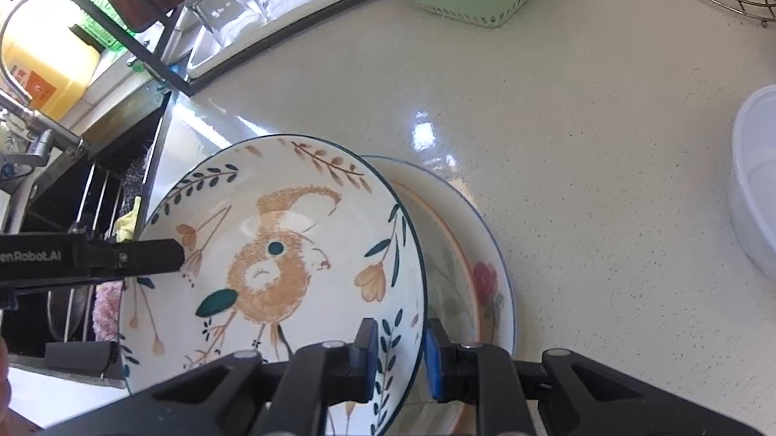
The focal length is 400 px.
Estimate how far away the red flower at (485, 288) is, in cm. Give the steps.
Real size ≈ 1.9 cm
Opposite edges: (485, 263), (485, 305)
Size in the image = 305 − 263 = 42 px
Distance = focal length × real size ÷ size in the image = 400 × 1.9 ÷ 42 = 18.1 cm
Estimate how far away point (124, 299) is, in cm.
18.2
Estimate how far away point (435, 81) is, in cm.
27.9
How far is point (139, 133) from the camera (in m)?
0.489
